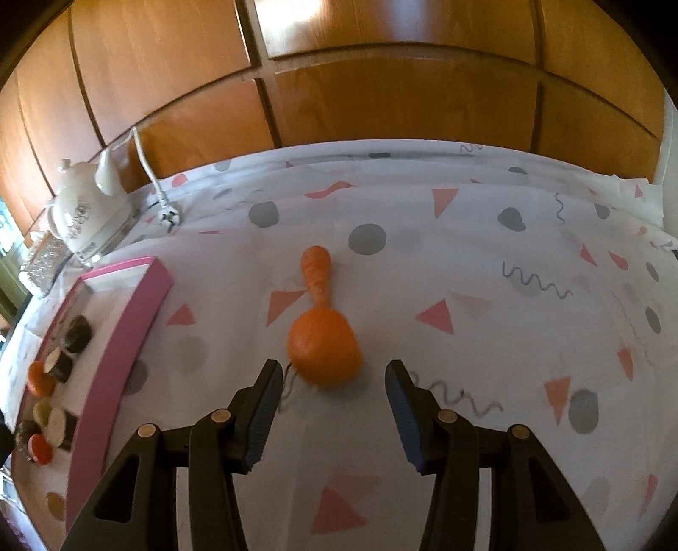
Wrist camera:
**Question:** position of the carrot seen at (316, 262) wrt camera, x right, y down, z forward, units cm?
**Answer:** (-1.1, -2.2, 17.9)

